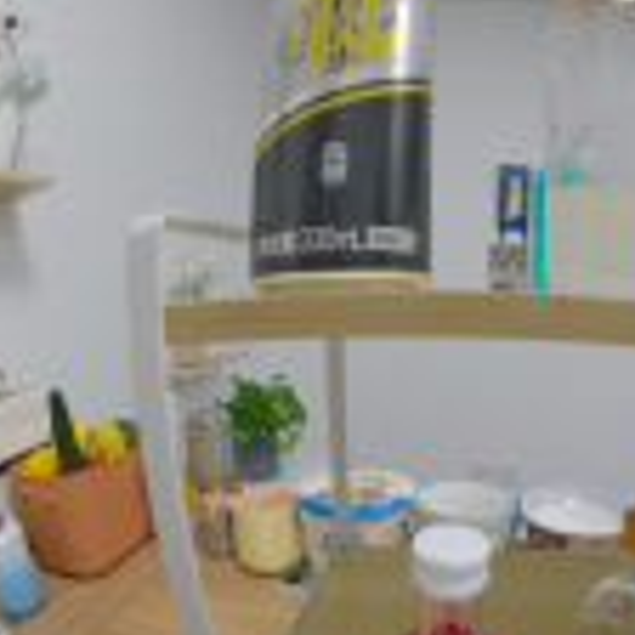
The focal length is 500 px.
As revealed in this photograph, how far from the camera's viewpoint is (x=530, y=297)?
0.103m

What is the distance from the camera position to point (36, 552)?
57.6 cm

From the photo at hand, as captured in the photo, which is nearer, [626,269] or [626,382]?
[626,269]

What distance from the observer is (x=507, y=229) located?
1.801m

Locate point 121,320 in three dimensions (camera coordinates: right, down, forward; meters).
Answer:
(-0.521, -0.020, 1.247)

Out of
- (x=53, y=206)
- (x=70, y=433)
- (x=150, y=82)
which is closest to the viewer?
(x=70, y=433)

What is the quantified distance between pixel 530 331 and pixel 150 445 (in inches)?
4.08

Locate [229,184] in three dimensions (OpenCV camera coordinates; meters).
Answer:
(-0.343, -0.508, 1.799)

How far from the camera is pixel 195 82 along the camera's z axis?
1.487m

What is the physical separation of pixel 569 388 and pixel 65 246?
1.768 meters

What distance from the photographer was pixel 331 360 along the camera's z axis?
1.051 feet

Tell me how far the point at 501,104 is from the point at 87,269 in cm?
161.2

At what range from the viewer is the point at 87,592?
0.521m

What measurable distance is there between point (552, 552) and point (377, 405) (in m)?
1.694

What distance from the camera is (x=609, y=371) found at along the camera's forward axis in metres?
1.684

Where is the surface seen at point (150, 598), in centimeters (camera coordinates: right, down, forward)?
(-22.2, 31.6, 50.9)

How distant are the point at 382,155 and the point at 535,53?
2151 millimetres

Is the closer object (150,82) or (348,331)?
(348,331)

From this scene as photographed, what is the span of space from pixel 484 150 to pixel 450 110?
0.745 ft

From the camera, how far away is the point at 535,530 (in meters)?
0.481

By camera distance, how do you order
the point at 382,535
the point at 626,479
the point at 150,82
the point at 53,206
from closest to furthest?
1. the point at 382,535
2. the point at 53,206
3. the point at 150,82
4. the point at 626,479

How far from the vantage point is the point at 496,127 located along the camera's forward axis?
5.953ft
